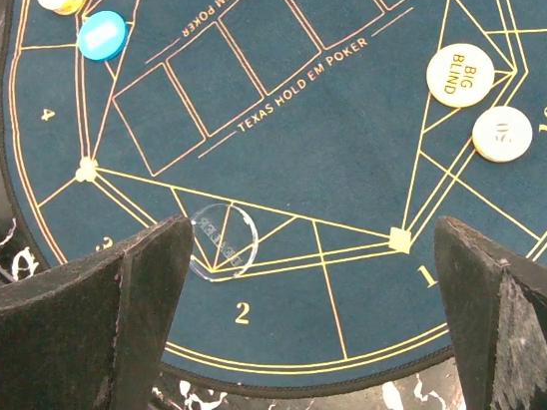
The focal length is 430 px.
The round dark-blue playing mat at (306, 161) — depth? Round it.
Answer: Somewhere near 35 cm.
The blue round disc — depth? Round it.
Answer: Somewhere near 41 cm.
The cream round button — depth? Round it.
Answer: Somewhere near 33 cm.
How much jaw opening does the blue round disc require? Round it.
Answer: Maybe 5 cm.
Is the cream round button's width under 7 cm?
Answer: yep
